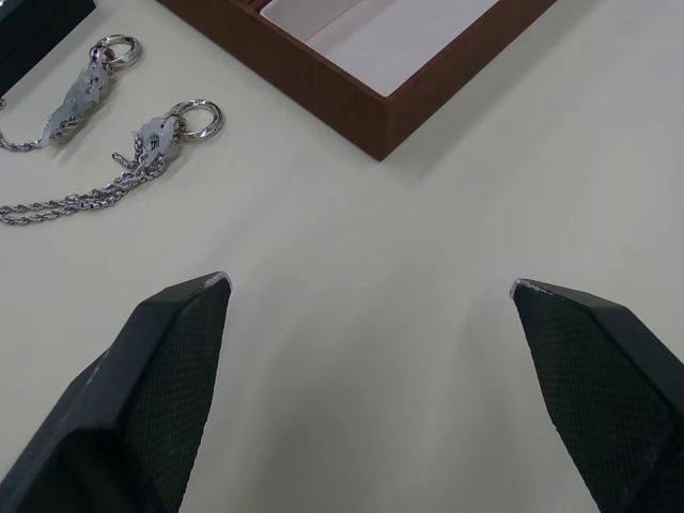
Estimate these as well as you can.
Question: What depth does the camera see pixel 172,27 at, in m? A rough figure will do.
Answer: Somewhere near 0.18 m.

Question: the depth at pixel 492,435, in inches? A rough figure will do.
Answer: Approximately 4 in.

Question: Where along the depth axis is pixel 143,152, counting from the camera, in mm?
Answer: Somewhere near 151 mm.

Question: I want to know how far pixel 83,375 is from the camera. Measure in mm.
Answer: It's 61 mm away.

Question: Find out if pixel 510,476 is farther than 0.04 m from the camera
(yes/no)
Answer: Yes.

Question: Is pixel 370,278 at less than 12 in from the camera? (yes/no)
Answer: Yes.

